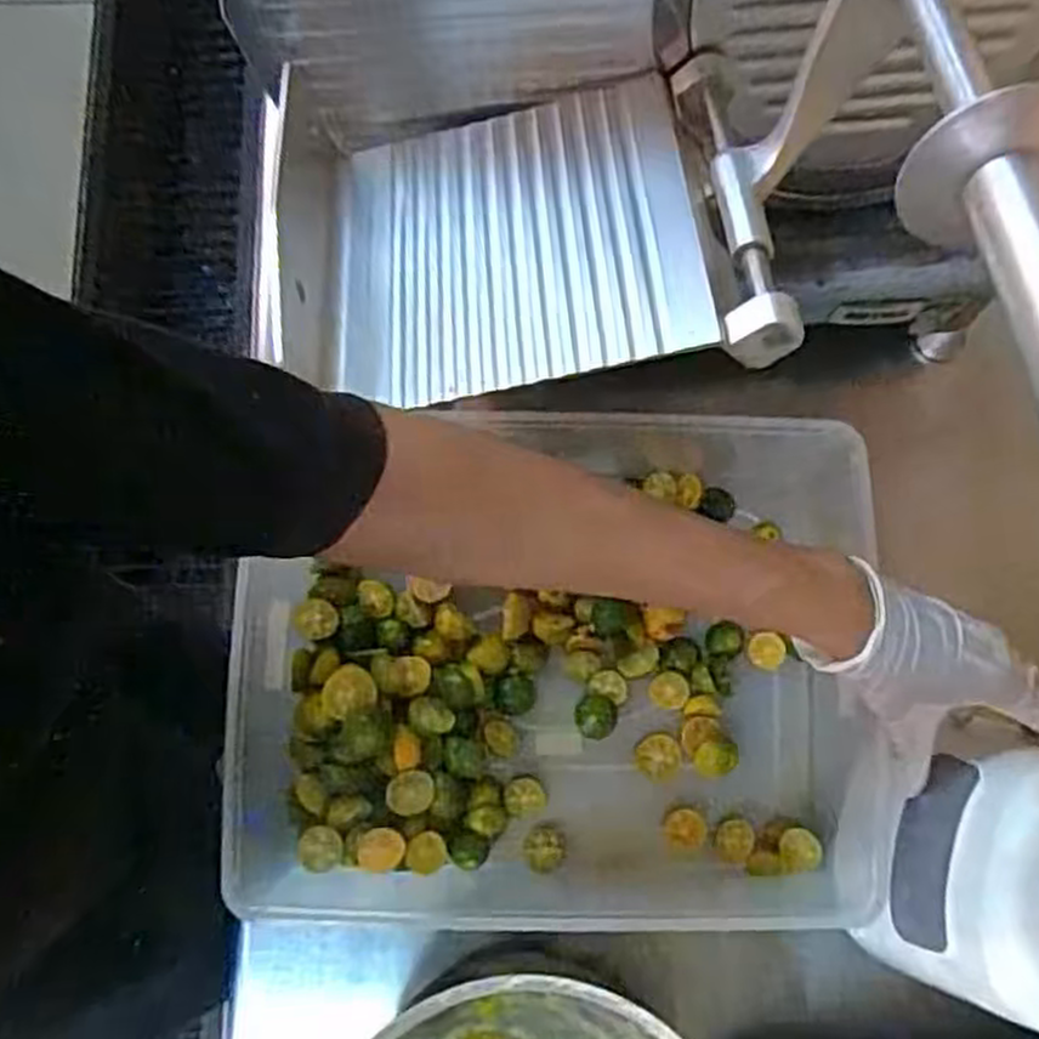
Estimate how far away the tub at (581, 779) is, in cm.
57.6
